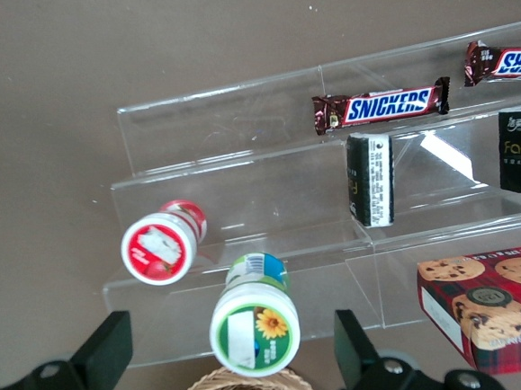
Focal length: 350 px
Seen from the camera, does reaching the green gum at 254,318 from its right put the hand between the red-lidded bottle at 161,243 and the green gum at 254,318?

no

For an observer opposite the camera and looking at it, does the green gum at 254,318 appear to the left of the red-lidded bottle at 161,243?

yes

